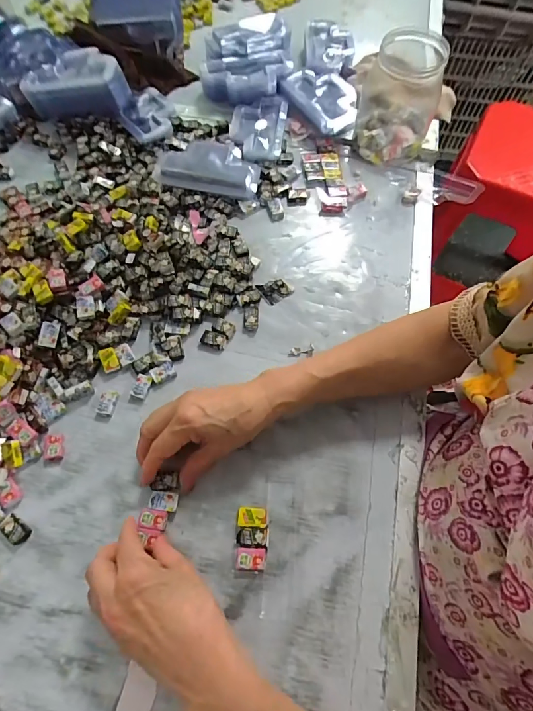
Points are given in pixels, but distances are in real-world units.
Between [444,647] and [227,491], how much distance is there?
8.85 inches

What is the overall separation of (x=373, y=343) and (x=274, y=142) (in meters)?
0.38

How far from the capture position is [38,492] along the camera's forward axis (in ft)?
1.26

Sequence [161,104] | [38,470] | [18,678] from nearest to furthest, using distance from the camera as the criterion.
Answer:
[18,678]
[38,470]
[161,104]

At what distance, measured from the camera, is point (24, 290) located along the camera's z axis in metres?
0.44

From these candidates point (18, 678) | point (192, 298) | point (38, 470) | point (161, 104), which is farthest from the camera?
point (161, 104)

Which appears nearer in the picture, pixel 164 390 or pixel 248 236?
pixel 164 390

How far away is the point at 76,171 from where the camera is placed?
55.8cm

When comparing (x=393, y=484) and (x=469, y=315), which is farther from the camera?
(x=393, y=484)

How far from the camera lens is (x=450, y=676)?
32.9cm

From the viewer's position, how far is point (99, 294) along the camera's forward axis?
0.45 m

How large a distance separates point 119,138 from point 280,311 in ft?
1.17

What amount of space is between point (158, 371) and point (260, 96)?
17.87 inches

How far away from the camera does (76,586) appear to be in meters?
0.35

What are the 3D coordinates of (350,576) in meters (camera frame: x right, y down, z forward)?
(0.076, 0.200, 0.354)

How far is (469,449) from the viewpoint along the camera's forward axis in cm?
34.7

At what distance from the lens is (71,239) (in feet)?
1.59

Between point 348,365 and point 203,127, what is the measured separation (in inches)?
16.64

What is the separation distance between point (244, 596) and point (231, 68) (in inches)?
27.82

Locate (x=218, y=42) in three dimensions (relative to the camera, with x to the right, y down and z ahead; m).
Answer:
(-0.075, -0.492, 0.615)

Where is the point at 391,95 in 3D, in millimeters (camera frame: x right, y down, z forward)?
(190, -395, 595)

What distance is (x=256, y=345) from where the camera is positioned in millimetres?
454

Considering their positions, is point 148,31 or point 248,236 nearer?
point 248,236
